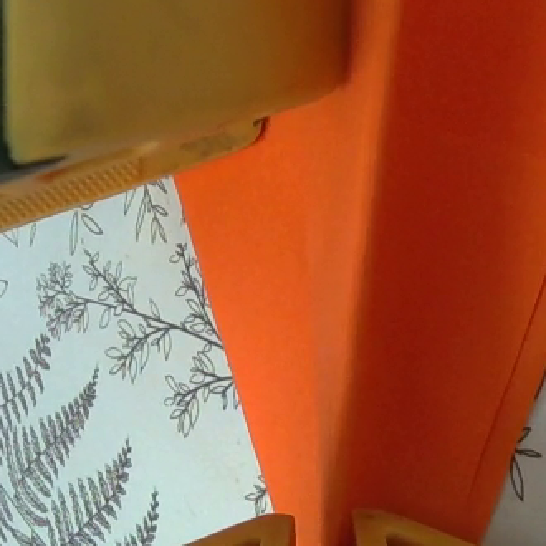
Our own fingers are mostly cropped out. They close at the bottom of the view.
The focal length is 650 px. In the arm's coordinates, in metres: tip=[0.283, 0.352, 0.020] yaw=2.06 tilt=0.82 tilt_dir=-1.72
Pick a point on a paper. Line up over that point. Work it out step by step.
Paper: pixel (450, 159)
Spot straight below the gripper: (323, 544)
Gap right in the picture: about 0.023 m
Gap up in the picture: about 0.051 m
Picture right, in the arm's axes = (cos(yaw), sin(yaw)) = (cos(2.06), sin(2.06)) = (-0.470, 0.883)
Picture up, in the arm's axes = (-sin(yaw), cos(yaw)) = (-0.883, -0.470)
Move = gap right * picture right + gap up * picture up = 0.023 * (-0.470, 0.883) + 0.051 * (-0.883, -0.470) = (-0.056, -0.004) m
Goal = tip + move = (0.283, 0.352) + (-0.056, -0.004) = (0.227, 0.348) m
Distance to move = sqrt((-0.056)^2 + (-0.004)^2) = 0.056 m
Lined up before moving (within 0.02 m)? 0.056 >= 0.02, so no
